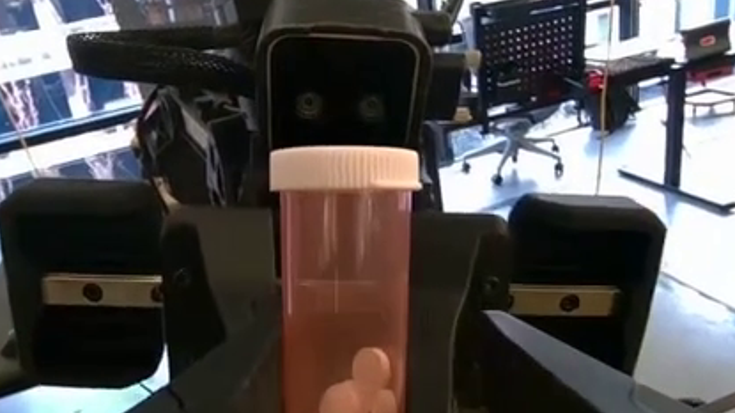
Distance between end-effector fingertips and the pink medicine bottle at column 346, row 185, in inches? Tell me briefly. The pink medicine bottle is 1.3 inches away.
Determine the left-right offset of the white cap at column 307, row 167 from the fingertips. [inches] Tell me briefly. Should be 0.6 inches to the left.
